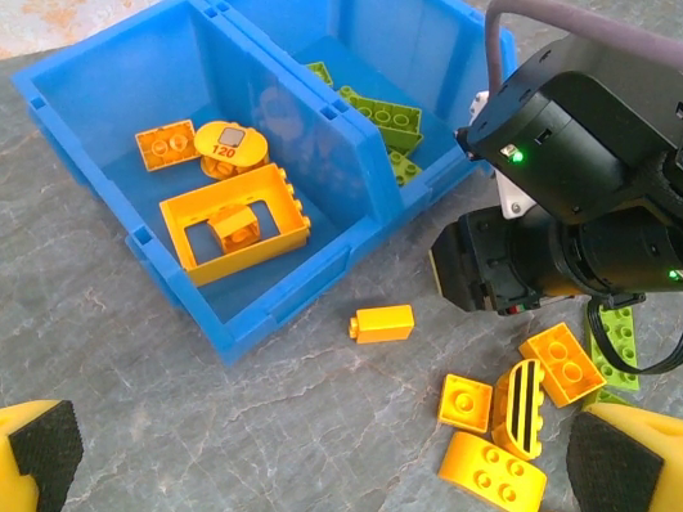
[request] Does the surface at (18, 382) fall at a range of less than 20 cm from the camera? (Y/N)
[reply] N
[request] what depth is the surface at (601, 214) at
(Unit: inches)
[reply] 8.5 in
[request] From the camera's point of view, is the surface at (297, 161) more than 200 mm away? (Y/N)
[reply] Y
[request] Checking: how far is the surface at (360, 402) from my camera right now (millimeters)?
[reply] 359 mm
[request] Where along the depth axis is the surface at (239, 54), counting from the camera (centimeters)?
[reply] 36.5 cm
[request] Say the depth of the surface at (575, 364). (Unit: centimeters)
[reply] 35.9 cm
